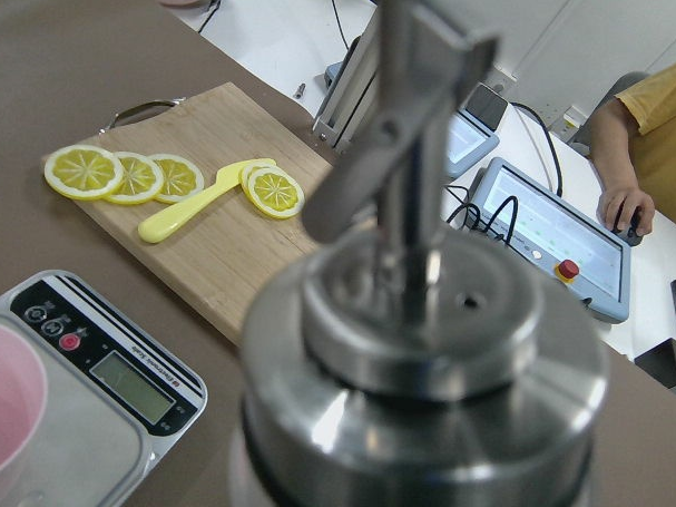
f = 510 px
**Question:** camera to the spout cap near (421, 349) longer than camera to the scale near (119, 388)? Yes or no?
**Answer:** no

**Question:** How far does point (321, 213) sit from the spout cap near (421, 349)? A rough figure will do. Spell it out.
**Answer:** thirty-nine millimetres

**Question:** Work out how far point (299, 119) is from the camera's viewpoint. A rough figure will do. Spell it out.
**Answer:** six hundred eight millimetres

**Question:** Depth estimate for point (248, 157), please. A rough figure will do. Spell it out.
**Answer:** five hundred twenty millimetres

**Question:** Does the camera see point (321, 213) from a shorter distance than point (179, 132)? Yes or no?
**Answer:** yes

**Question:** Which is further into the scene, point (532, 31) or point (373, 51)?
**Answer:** point (532, 31)

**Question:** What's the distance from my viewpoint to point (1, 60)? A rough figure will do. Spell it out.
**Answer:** four hundred eighty-four millimetres

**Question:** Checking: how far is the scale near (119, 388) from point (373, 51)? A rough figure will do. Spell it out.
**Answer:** three hundred eighty-seven millimetres

